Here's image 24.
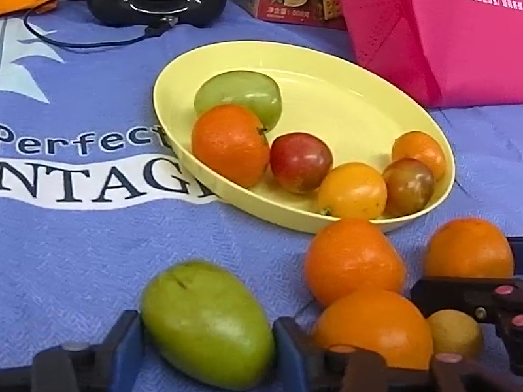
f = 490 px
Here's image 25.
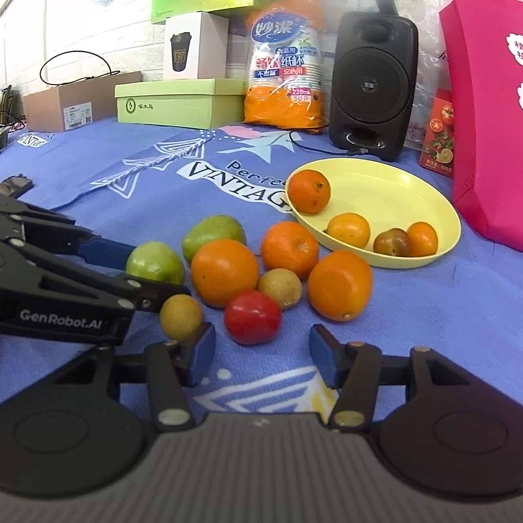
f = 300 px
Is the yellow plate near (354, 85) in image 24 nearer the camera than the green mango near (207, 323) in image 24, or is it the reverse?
Of the green mango near (207, 323) in image 24 and the yellow plate near (354, 85) in image 24, the one nearer the lens is the green mango.
